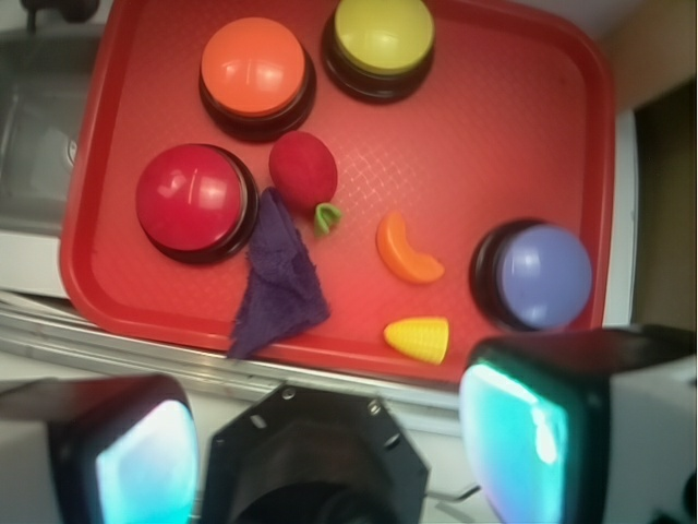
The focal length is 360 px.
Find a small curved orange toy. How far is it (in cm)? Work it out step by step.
Location: (406, 249)
Opposite edges: (380, 224), (428, 283)
Span in pixels = √((428 - 380)² + (283 - 224)²) = 76 px
Actual span ≈ 5.6 cm
Depth = focal length · actual span / span in pixels = 360 · 5.6 / 76 = 26.5 cm
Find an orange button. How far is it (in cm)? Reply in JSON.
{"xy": [254, 69], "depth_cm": 23.6}
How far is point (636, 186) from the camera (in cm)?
29.1
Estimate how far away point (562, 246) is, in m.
0.24
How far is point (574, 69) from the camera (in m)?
0.29
